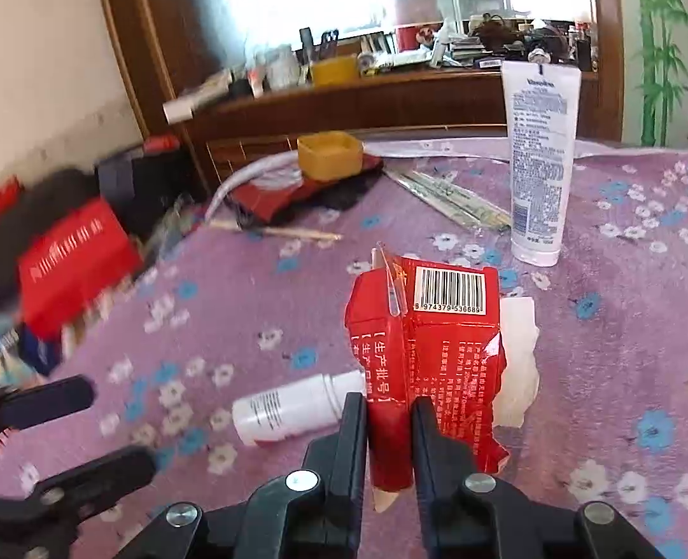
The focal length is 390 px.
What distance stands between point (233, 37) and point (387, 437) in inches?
54.62

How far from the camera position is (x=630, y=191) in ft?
1.16

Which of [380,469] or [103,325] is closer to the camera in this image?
[380,469]

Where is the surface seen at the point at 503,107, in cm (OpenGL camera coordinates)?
(28.8, 32.7, -63.5)

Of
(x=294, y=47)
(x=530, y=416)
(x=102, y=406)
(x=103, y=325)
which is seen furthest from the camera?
(x=294, y=47)

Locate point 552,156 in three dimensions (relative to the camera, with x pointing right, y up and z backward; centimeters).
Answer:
(14.4, 8.9, -23.7)

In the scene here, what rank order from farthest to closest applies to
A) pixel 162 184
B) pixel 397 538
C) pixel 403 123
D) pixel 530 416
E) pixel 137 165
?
pixel 162 184
pixel 137 165
pixel 403 123
pixel 530 416
pixel 397 538

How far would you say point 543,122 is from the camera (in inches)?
9.05

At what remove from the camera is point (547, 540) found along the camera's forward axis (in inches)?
2.19

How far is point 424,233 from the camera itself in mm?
362

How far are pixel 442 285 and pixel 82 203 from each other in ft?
4.48

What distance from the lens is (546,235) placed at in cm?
27.0

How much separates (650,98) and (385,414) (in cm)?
91.6

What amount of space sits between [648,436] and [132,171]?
126.5 centimetres

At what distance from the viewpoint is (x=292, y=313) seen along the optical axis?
311 millimetres

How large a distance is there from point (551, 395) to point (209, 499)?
0.21 m

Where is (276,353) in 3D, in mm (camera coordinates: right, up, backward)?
(-50, -53, -279)

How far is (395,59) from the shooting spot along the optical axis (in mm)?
749

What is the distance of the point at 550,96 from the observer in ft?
0.71

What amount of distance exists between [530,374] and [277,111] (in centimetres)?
91.0

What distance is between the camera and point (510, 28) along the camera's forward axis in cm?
62.6

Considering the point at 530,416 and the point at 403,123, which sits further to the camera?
the point at 403,123
